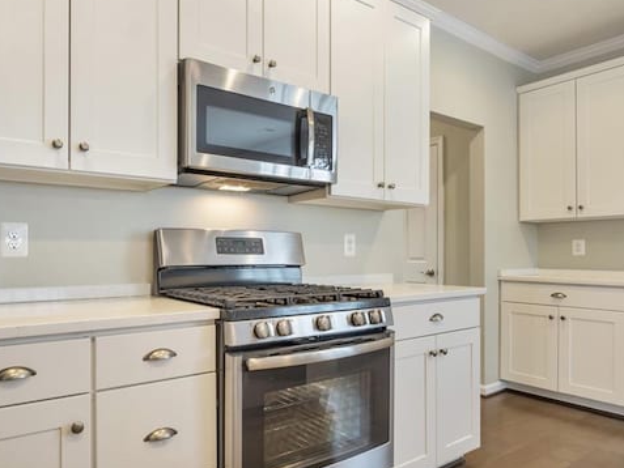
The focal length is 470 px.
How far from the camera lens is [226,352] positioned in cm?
145

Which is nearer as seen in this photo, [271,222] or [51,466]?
[51,466]

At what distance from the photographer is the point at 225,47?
183cm

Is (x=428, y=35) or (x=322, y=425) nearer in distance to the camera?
(x=322, y=425)

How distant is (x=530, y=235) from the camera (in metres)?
4.11

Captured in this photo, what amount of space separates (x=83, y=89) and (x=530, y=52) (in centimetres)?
364

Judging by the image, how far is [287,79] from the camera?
2032 mm

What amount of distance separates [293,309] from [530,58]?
353cm

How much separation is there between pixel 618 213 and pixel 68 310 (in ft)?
11.7

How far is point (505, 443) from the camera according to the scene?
9.13 ft

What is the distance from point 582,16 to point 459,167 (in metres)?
1.30

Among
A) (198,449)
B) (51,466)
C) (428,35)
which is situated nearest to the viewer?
(51,466)

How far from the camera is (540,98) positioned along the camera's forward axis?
12.7 feet

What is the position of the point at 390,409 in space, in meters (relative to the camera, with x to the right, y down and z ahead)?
(0.31, 0.71, 1.92)

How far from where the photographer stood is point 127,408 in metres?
1.28

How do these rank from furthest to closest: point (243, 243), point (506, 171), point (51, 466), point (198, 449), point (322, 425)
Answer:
point (506, 171) > point (243, 243) > point (322, 425) > point (198, 449) > point (51, 466)

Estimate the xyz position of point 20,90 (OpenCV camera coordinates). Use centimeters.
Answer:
(-90, -44, 139)

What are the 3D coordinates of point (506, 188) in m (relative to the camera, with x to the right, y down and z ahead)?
(1.56, -0.36, 3.91)

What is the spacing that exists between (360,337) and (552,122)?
9.57ft

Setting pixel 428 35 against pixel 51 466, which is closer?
pixel 51 466

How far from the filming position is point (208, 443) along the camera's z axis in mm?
1438

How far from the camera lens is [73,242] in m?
1.74

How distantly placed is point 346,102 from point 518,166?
7.70 feet
